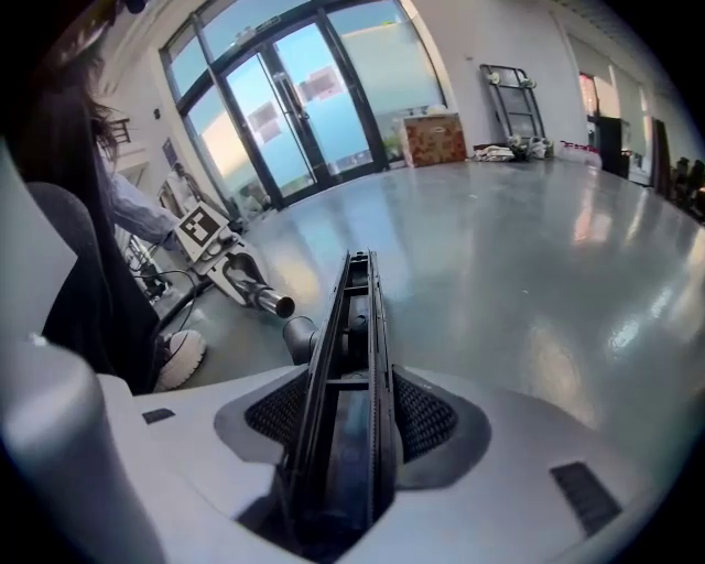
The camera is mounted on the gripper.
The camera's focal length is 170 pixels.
Checking: how far is the point at (367, 161) from the cardboard box near (432, 138)? Roughly is fine. Reply in plain English. -> Best guess: 0.9 metres.
Where along the depth axis is the point at (367, 161), counting from the camera? Roughly is fine. Reply in plain English. -> 1.8 metres from the camera.
What depth would a depth sensor at the camera report for the point at (489, 223)? Roughly is fine. Reply in plain English. -> About 0.3 metres.
Which is farther from the spot the photo was taken from, the cardboard box near (432, 138) or the point at (214, 179)? Reply in plain English. -> Probably the point at (214, 179).
What's the range from the camera to the point at (464, 149)? Roughly is fine. Reply in plain English. -> 1.2 metres or so.
